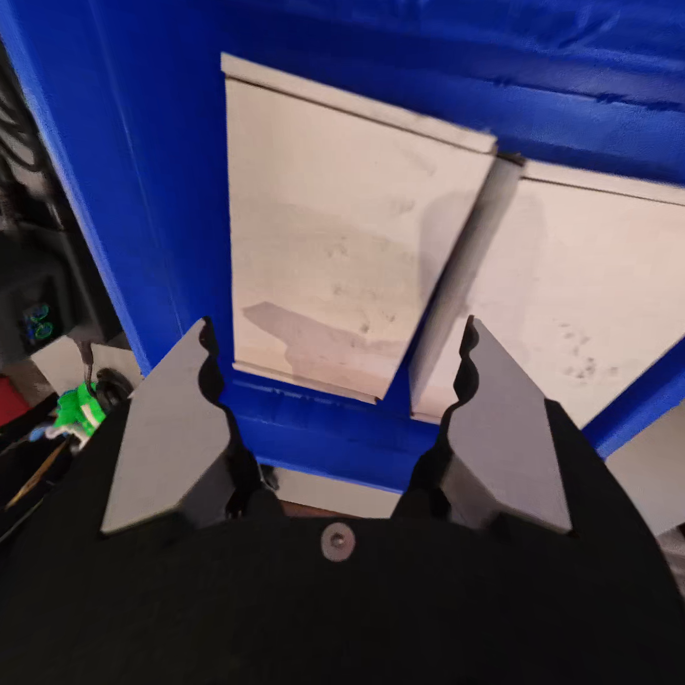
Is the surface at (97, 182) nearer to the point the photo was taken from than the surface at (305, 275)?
yes
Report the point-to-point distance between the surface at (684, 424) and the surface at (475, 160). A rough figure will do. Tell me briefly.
Somewhere around 30cm.
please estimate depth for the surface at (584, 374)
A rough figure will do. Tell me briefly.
16cm, roughly.
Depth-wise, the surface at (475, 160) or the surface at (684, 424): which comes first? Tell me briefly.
That would be the surface at (475, 160).
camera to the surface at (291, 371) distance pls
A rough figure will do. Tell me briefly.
Approximately 19cm.
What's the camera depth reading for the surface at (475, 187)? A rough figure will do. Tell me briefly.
It's about 11cm away.
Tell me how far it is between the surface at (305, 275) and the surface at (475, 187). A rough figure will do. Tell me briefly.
approx 8cm
